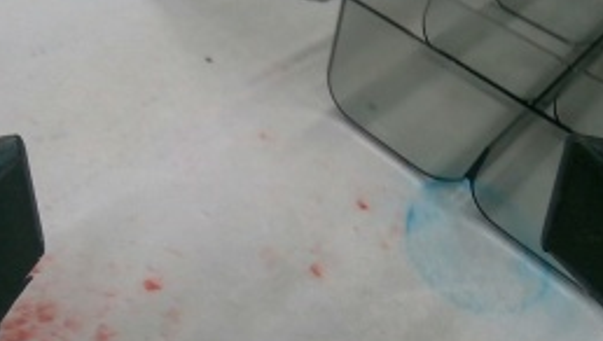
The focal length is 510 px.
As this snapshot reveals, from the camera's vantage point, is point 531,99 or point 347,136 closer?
point 347,136

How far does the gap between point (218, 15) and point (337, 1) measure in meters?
0.057

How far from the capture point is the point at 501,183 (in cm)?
16.0

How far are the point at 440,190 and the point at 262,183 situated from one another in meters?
0.060

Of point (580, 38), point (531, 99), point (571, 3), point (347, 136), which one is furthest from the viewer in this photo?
point (571, 3)

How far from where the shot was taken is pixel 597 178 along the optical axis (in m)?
0.075

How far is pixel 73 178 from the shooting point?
0.502ft

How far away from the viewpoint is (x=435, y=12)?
21.9 cm

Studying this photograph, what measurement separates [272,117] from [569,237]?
0.389 ft

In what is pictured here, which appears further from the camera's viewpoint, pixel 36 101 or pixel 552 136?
pixel 36 101

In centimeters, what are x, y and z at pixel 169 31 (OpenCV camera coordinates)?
(-5.4, -5.7, 20.6)

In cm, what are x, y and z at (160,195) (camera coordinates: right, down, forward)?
(-4.4, 0.8, 15.4)

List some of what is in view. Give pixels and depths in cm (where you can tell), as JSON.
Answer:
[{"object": "box", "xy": [529, 54], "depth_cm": 23.2}, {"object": "blue ring stain", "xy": [473, 265]}]

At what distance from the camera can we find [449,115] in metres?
0.155

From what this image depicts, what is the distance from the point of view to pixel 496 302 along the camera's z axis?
149mm

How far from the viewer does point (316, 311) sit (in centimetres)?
13.8

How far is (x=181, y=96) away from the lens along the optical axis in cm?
18.3

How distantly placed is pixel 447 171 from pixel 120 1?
0.152 metres
